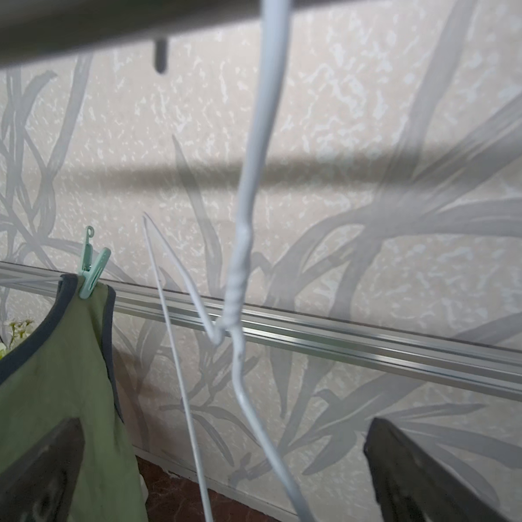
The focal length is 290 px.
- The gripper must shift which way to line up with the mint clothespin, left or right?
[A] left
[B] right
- A
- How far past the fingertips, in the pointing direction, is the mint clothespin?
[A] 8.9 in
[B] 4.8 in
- A
